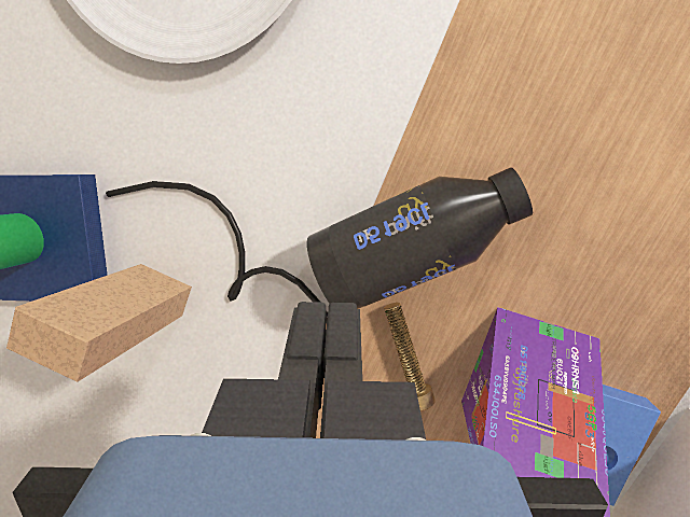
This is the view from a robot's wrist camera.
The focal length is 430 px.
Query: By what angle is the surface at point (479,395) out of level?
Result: 90 degrees
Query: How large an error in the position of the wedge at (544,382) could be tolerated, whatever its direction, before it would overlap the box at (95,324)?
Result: 8.3 in
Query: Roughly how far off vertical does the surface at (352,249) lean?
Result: 66 degrees
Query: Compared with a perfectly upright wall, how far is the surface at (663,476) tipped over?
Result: 0 degrees
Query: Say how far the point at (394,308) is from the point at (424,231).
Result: 2.8 in
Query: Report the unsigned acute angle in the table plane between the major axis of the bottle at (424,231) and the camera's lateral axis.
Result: 25 degrees
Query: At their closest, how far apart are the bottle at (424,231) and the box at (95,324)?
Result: 4.2 in
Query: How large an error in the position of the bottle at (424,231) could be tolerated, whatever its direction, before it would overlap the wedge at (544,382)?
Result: 1.9 in
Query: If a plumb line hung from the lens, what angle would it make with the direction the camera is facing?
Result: 14 degrees
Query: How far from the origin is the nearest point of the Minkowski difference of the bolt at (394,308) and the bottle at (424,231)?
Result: 0.5 in
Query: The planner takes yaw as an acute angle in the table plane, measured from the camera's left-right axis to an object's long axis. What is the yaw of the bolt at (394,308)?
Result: 72 degrees
